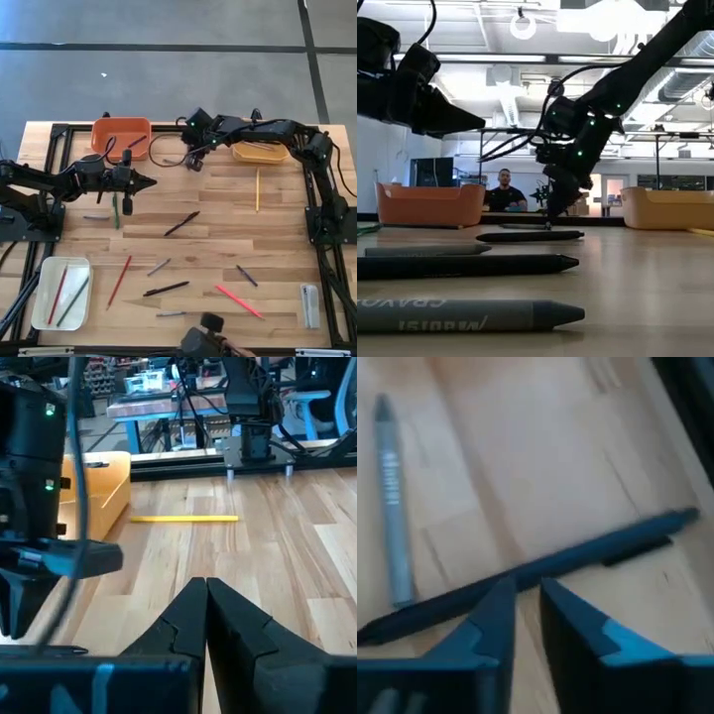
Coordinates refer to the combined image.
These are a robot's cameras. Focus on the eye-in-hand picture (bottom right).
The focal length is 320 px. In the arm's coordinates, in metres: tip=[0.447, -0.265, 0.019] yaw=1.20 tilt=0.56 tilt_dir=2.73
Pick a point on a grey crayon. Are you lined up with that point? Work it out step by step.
Grey crayon: pixel (391, 506)
Spot straight below the gripper: (525, 592)
Gap right in the image ~ -0.055 m
Gap up in the image ~ 0.034 m
Image right, in the arm's axes = (cos(yaw), sin(yaw)) = (cos(1.20), sin(1.20)) = (0.362, 0.932)
Image up, in the arm's axes = (-sin(yaw), cos(yaw)) = (-0.932, 0.362)
Move = gap right * image right + gap up * image up = -0.055 * (0.362, 0.932) + 0.034 * (-0.932, 0.362) = (-0.052, -0.039) m
Target = tip + move = (0.447, -0.265) + (-0.052, -0.039) = (0.395, -0.304) m
Distance to move = sqrt((-0.052)**2 + (-0.039)**2) = 0.065 m
Lined up (within 0.02 m)? 0.065 >= 0.02, so no
